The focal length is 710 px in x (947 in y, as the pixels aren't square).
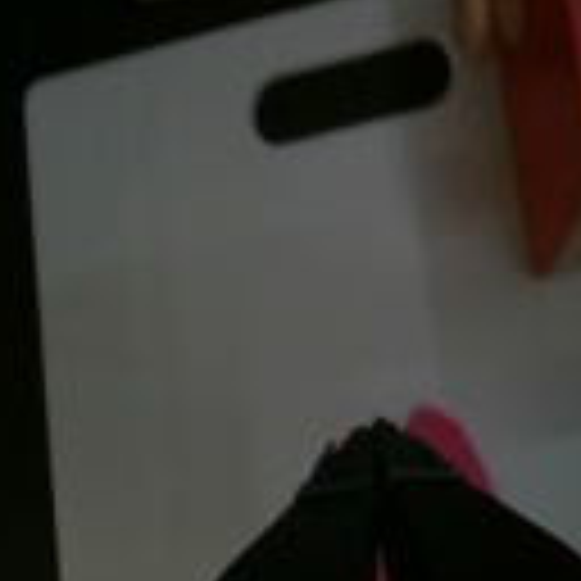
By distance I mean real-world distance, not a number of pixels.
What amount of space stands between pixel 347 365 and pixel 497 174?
85 mm

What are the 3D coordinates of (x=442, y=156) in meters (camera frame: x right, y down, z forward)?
(0.063, -0.041, 0.295)

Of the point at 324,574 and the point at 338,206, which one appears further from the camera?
the point at 338,206

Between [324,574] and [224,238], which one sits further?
[224,238]

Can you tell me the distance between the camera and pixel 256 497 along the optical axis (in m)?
0.28

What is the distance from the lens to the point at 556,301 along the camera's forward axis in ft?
0.91

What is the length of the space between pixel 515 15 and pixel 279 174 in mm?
109

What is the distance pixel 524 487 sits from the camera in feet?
0.87

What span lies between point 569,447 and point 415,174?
103mm

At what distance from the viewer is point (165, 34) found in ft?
1.07

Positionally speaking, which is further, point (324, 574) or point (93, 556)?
point (93, 556)

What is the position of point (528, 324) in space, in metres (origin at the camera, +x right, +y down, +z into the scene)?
(0.094, 0.010, 0.276)

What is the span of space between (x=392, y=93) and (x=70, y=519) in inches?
7.36

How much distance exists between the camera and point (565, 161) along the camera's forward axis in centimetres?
20.7

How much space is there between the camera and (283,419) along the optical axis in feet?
0.93

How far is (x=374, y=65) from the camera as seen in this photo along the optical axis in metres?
0.31

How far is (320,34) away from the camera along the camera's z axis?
31.4 cm

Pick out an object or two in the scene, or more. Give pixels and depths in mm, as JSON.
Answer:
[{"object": "white board", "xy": [211, 301], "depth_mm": 297}]
